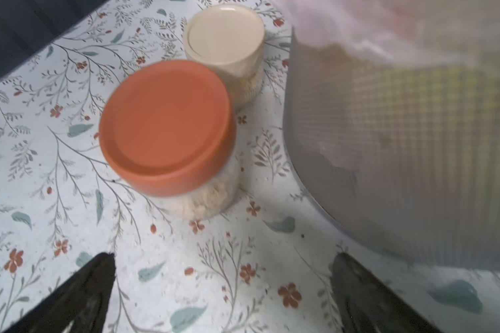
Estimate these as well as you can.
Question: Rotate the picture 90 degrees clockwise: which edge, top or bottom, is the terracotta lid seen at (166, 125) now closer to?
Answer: Top.

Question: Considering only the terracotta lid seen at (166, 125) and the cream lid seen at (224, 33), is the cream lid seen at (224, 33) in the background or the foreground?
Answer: The background.

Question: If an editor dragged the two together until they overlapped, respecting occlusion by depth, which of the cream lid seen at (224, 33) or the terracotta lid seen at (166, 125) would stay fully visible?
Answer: The terracotta lid.

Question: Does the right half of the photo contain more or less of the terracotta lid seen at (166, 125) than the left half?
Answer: Less.

